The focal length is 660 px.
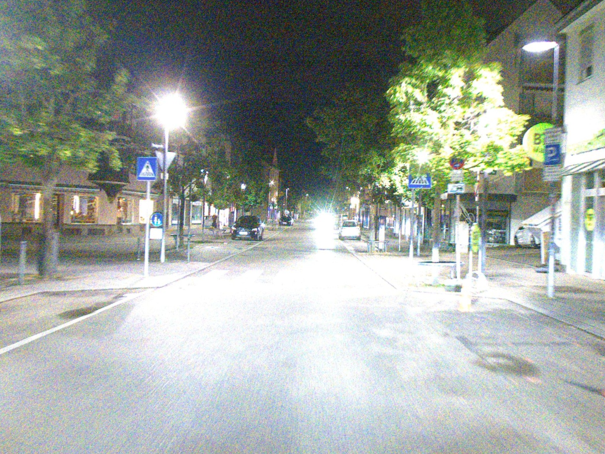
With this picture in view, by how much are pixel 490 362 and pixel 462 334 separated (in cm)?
189

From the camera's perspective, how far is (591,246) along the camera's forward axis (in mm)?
19070

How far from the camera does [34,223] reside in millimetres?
42649

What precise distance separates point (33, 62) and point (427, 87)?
350 inches

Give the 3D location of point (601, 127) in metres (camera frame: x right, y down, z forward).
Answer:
(7.90, -2.52, 17.14)

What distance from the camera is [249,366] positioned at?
7.31 m

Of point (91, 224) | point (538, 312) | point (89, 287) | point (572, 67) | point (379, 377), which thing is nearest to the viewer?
point (379, 377)

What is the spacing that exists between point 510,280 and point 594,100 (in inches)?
205

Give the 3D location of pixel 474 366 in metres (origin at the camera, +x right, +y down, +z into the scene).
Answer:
(1.89, 1.46, 7.19)

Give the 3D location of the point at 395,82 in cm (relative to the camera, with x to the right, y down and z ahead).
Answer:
(228, -335, 1601)

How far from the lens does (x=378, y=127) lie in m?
35.3

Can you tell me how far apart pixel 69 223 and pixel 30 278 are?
28.9m

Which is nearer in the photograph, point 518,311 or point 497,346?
point 497,346

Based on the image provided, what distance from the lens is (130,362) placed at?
7.42 metres

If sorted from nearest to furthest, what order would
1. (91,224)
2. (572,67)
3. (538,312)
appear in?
(538,312) → (572,67) → (91,224)

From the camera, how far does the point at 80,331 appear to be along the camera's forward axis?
935 centimetres

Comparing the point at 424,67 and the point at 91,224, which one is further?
the point at 91,224

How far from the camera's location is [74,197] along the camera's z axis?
44331 mm

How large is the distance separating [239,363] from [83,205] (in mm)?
46624

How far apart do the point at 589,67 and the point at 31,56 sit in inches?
566

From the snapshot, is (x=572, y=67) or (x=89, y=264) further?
(x=89, y=264)

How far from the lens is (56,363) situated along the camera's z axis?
7.38m

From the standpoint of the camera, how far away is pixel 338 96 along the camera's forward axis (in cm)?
3279
